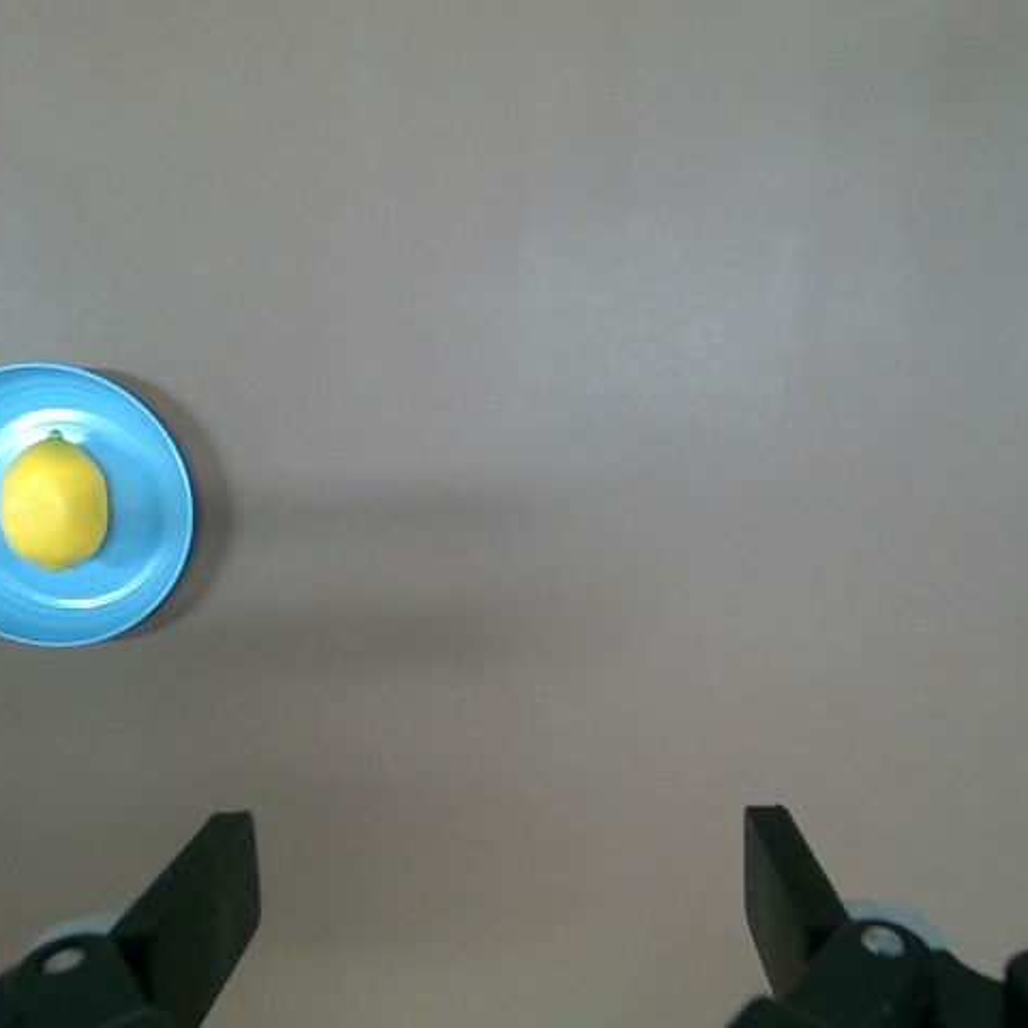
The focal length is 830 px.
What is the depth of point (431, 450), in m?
0.594
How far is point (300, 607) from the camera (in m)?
0.608
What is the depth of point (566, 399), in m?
0.592
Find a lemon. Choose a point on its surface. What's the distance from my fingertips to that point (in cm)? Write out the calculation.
Where the fingertips would meet: pixel (502, 819), depth ~ 16.4 cm
Lemon: pixel (54, 504), depth ~ 53.2 cm
Ahead = object depth - fingertip depth = 53.2 - 16.4 = 36.8 cm
Right of the fingertips ~ -31.4 cm
Down from the fingertips ~ -6.8 cm
Straight-line distance = sqrt(ahead**2 + right**2 + down**2) = sqrt(36.8**2 + (-31.4)**2 + (-6.8)**2) = 48.9 cm
